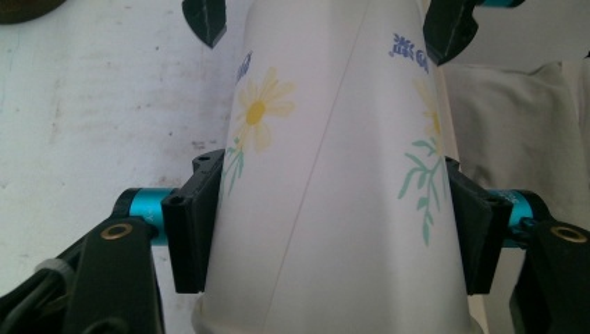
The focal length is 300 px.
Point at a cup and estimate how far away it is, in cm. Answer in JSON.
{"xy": [334, 173], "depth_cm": 6.7}
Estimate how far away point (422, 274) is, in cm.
6.4
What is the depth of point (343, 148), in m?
0.069
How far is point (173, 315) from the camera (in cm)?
17.2
